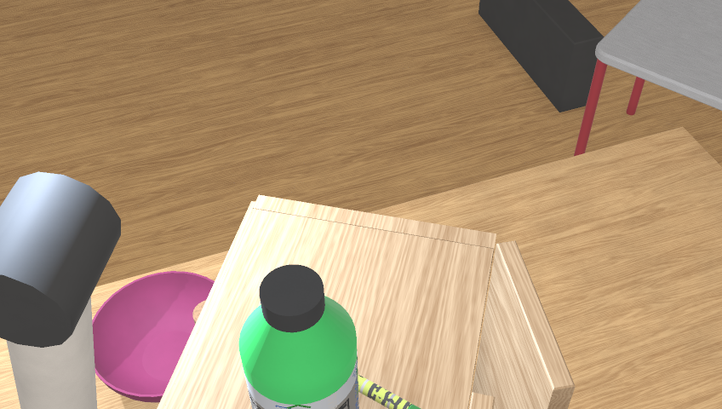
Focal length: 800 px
[request] Depth reading at the bottle at (x=299, y=345)? Tell me briefly.
[reply] The bottle at (x=299, y=345) is at a depth of 37.5 centimeters.
[request] Which is farther out, the point at (x=277, y=199) or the bowl at (x=146, y=332)? Answer in a sentence.
[reply] In this photo, of the point at (x=277, y=199) and the bowl at (x=146, y=332), the more distant one is the bowl at (x=146, y=332).
[request] How far is the point at (x=144, y=307) from where the picture was taken? Answer in a sentence.
[reply] From where the picture was taken, the point at (x=144, y=307) is about 108.8 centimeters away.
[request] Tell me if the point at (x=145, y=319) is beyond 200 centimeters from the camera.
[reply] nope
[request] Which is farther away in this picture, the point at (x=670, y=328) or the point at (x=440, y=325)? Answer in a sentence.
[reply] Between the point at (x=440, y=325) and the point at (x=670, y=328), the one that lies farther from the camera is the point at (x=670, y=328).
[request] Work out how far the point at (x=170, y=371) is from the camera's viewpoint. Tell me briefly.
[reply] The point at (x=170, y=371) sits 104.3 centimeters from the camera.
